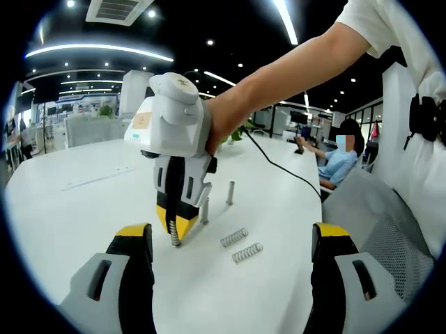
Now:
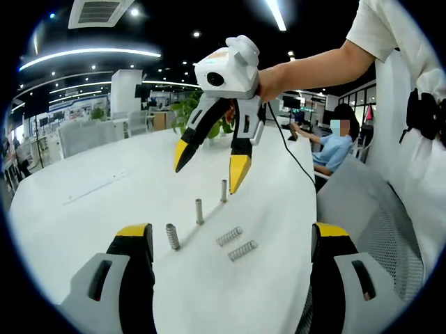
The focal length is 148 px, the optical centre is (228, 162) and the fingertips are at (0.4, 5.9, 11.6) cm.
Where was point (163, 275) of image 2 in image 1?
[161, 272]
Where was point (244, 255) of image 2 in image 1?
[249, 257]
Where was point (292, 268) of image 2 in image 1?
[294, 270]
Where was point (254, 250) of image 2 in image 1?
[259, 252]
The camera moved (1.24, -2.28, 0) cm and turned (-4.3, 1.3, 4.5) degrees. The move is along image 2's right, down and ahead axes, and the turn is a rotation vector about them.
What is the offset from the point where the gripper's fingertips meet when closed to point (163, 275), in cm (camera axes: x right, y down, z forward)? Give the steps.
Match in image 1: (161, 272)
Lens distortion: too large to triangulate
Depth ≈ 15.7 cm
Right of the camera ≈ -9.9 cm
Down from the camera ≈ 17.2 cm
Offset = (right, down, depth) − fingertips = (-9.9, 17.2, 15.7) − (0.4, 5.9, 11.6) = (-10.3, 11.3, 4.1) cm
Would the fingertips close on that exact spot? no
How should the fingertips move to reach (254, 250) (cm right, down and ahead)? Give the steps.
Match in image 1: (259, 252)
Lens distortion: significant, but it mostly cancels in the depth
With the camera's turn undone = (259, 252) rotated by (4.3, -1.3, -4.5) degrees = (261, 235)
Shift in y = 235 − 250 = -15 px
Pixels from centre = 235 − 162 = 73 px
Depth = (focal length × move down − pixels from centre × move ahead) / shift = (148 × (-2.28) − 73 × 0) / (-15) = (-337.44 − 0) / (-15) = -337.44 / (-15) = 22.5 cm
Right of the camera ≈ 4.4 cm
Down from the camera ≈ 15.5 cm
Offset = (right, down, depth) − fingertips = (4.4, 15.5, 22.5) − (0.4, 5.9, 11.6) = (4.0, 9.6, 10.9) cm
Would the fingertips close on that exact spot? no
